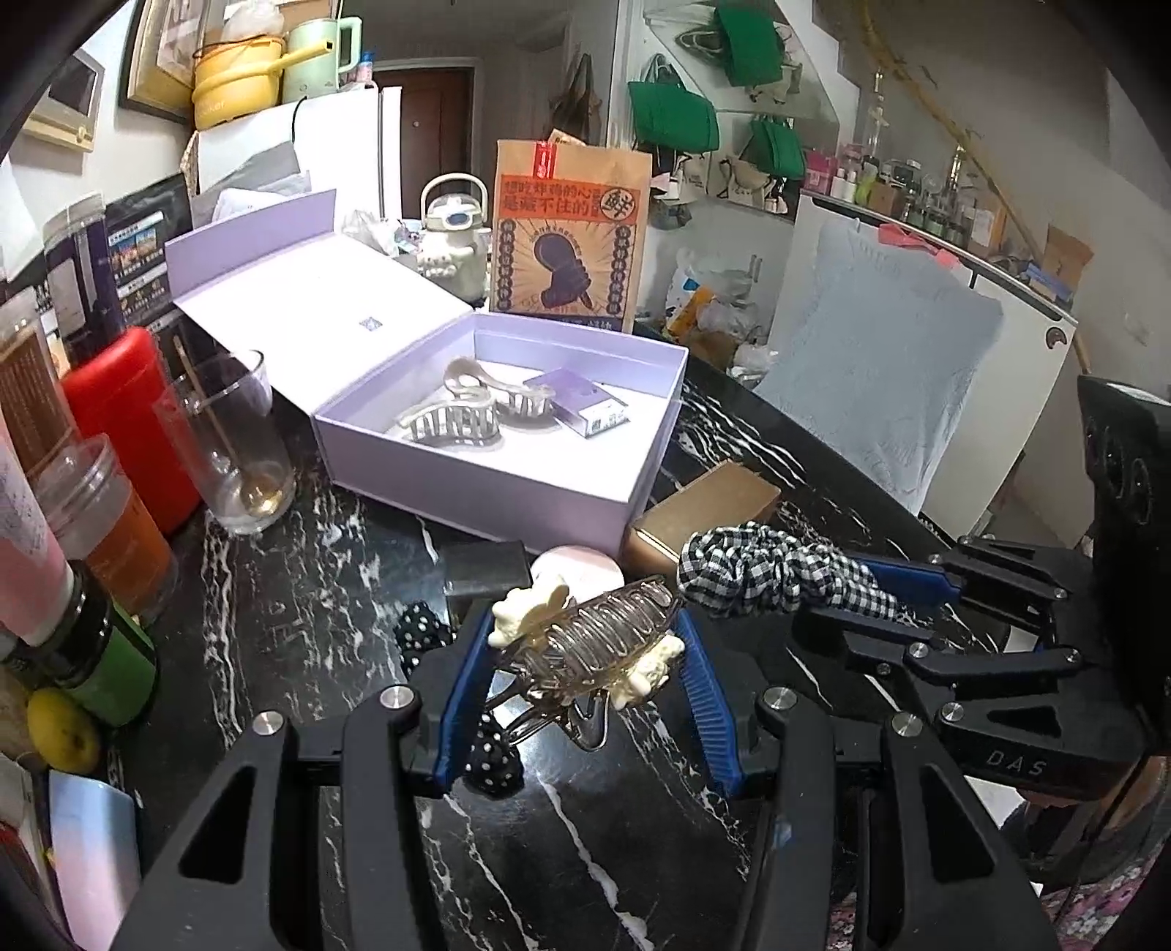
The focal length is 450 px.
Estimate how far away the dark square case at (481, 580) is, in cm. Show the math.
Real size ~ 4.2 cm
Opposite edges: (444, 588), (529, 572)
Apparent size = sqrt((529 - 444)**2 + (588 - 572)**2) = 86 px
Depth = focal length * real size / apparent size = 450 * 4.2 / 86 = 22.0 cm
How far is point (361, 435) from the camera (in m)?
0.26
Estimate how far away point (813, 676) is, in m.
0.21
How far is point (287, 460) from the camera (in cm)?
28.0
